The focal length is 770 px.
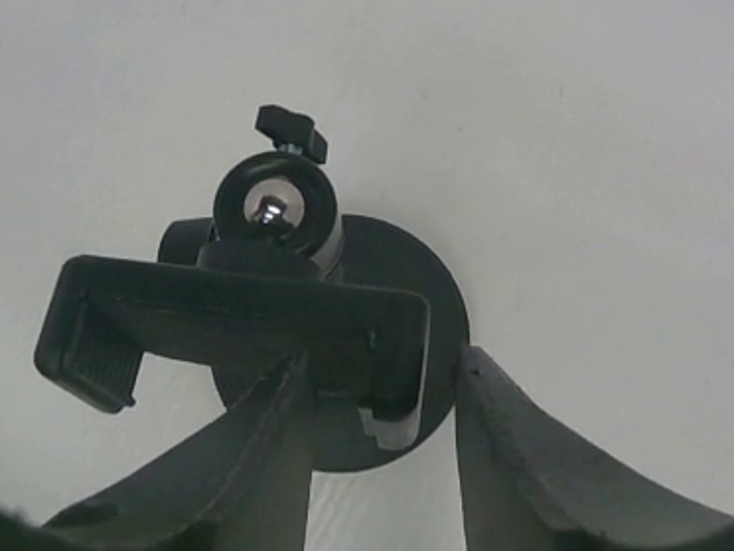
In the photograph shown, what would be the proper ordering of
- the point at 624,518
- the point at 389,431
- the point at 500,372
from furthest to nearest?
1. the point at 389,431
2. the point at 500,372
3. the point at 624,518

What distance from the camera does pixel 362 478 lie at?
32.4cm

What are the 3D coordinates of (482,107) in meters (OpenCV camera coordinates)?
(0.055, -0.080, 0.364)

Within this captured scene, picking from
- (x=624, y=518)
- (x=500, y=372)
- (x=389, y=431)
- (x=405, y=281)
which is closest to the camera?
(x=624, y=518)

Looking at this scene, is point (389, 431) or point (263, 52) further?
point (263, 52)

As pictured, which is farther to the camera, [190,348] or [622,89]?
[622,89]

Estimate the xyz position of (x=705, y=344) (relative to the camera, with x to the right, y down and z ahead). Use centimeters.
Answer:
(14.8, 3.0, 33.0)

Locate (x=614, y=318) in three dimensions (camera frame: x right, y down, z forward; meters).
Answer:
(0.109, 0.019, 0.335)

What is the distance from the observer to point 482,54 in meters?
0.37

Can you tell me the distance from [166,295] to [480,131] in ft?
0.80

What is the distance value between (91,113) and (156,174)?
1.85 inches

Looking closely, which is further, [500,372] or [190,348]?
[190,348]

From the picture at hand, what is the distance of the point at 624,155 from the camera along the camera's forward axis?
354 millimetres

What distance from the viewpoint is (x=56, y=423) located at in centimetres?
33.7

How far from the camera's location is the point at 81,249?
357mm

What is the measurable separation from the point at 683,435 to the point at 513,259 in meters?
0.10

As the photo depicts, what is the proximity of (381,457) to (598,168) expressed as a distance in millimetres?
164

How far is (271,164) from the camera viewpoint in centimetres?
16.8

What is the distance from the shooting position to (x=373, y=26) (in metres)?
0.38

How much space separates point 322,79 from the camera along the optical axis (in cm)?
37.2

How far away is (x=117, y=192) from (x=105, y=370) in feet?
0.74

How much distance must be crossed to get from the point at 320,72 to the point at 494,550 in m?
0.31

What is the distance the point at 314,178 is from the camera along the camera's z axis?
167mm
